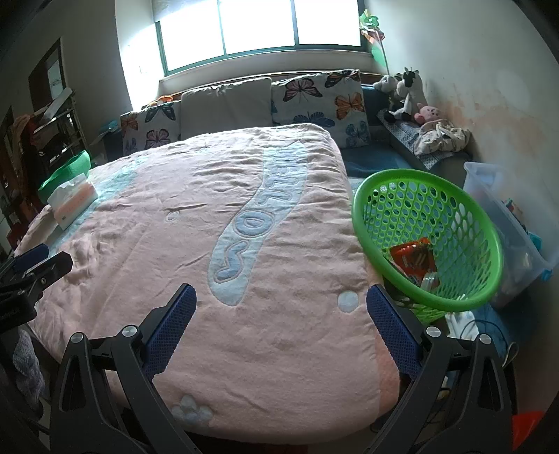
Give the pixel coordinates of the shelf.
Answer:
(52, 129)

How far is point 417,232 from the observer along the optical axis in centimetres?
40.4

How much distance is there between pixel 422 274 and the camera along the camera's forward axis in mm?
349

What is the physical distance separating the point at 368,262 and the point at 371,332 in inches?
3.24

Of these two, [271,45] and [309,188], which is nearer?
[309,188]

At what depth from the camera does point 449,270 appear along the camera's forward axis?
333 mm

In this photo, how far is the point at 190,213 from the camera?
1.076ft

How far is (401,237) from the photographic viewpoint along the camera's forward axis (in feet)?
1.41

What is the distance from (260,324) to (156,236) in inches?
8.52

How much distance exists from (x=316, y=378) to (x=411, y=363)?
0.397ft

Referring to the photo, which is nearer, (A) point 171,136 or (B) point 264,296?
(B) point 264,296

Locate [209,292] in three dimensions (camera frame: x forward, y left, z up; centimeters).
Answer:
(21.9, 7.9, -7.4)

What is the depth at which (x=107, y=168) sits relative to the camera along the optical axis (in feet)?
2.01

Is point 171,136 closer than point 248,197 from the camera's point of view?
No

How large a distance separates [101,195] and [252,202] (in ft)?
1.59

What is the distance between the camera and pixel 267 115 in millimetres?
1131

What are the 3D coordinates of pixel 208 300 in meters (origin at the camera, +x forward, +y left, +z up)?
(0.212, 0.079, -0.081)

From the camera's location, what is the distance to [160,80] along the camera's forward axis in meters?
1.55
